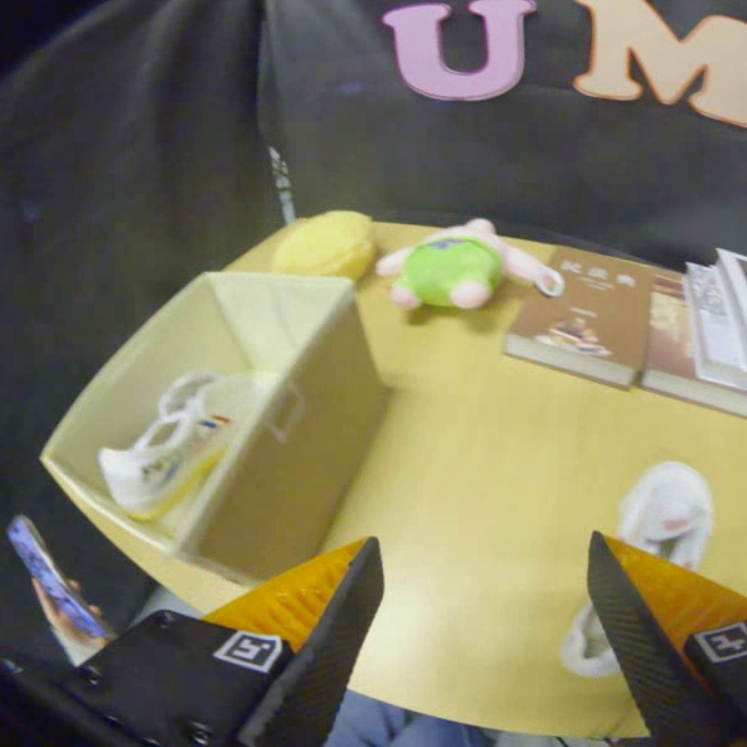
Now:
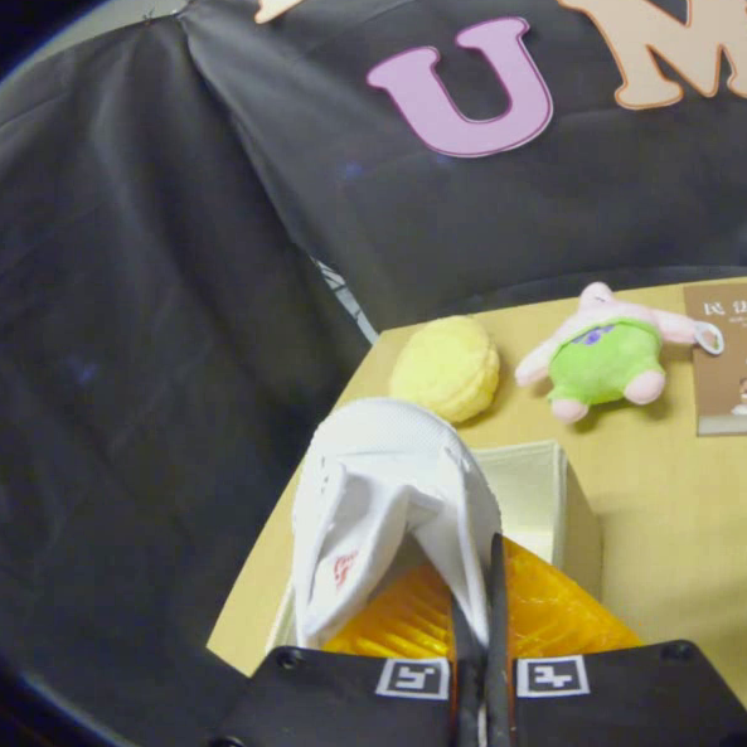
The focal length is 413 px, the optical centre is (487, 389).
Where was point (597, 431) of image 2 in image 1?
[425, 326]
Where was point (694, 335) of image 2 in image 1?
[535, 275]
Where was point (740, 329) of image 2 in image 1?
[583, 286]
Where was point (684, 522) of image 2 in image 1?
[455, 414]
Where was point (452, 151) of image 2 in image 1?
[420, 89]
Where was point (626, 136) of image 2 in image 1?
[573, 116]
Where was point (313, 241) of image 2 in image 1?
[274, 131]
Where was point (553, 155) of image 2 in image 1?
[503, 115]
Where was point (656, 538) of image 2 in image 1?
[425, 419]
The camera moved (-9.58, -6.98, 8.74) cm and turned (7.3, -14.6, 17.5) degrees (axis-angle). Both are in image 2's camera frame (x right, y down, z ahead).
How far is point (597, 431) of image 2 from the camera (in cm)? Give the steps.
Match in image 1: (425, 326)
Lens distortion: too large to triangulate
Depth by eye ≈ 48.7 cm
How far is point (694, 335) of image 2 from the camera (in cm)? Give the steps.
Match in image 1: (535, 275)
Lens distortion: too large to triangulate
Depth by eye ≈ 46.3 cm
